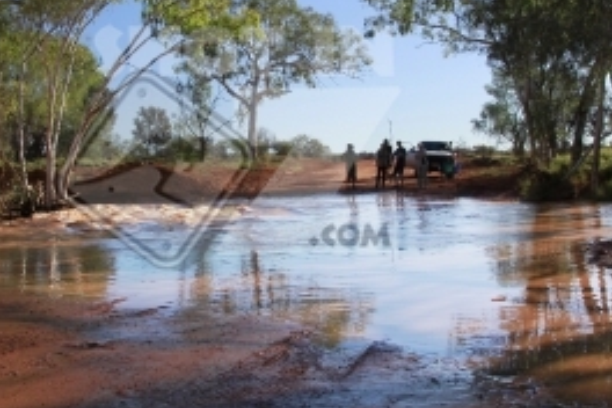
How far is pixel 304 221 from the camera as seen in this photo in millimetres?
21489

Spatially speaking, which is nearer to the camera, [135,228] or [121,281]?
[121,281]

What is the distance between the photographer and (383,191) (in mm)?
36340

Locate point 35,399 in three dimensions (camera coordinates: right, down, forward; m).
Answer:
(-1.61, 1.16, 5.03)

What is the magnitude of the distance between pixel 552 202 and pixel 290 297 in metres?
20.7

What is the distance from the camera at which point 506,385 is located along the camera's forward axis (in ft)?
18.5

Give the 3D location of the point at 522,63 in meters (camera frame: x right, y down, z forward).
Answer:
(7.85, -5.15, 31.79)

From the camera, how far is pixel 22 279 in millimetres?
10740

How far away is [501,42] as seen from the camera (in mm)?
32174

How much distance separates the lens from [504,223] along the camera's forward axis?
776 inches

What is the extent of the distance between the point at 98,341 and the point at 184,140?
4111cm

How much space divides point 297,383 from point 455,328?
2.38m

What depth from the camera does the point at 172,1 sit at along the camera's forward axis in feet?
76.8

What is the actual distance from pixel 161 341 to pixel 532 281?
521 centimetres

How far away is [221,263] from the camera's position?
41.2 feet

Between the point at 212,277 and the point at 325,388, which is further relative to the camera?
the point at 212,277

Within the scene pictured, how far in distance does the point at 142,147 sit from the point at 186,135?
3.02 m

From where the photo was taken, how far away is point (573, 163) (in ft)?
99.4

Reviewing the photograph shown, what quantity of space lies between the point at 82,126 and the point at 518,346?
19.1 meters

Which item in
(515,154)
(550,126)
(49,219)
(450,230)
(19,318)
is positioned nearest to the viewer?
(19,318)

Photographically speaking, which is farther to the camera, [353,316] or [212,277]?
[212,277]

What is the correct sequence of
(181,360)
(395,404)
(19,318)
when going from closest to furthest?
(395,404), (181,360), (19,318)

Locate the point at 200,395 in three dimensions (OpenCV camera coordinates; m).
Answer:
(-0.65, 1.16, 5.26)
